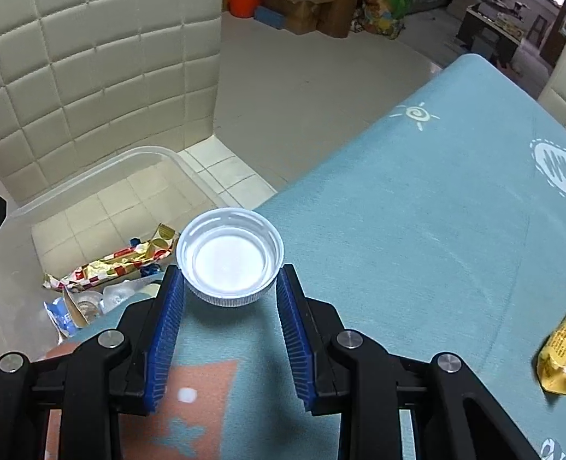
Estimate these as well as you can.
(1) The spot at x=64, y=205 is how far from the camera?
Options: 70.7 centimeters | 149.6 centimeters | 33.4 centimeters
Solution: 33.4 centimeters
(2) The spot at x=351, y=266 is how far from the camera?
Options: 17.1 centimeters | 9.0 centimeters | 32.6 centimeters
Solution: 17.1 centimeters
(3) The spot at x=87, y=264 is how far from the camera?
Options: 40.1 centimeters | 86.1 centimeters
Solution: 40.1 centimeters
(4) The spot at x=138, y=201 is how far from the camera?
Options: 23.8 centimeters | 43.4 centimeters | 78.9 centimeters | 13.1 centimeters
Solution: 43.4 centimeters
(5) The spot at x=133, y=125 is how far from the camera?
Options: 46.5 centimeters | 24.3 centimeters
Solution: 46.5 centimeters
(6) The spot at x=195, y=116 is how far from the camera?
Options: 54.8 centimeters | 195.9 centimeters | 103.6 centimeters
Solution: 54.8 centimeters
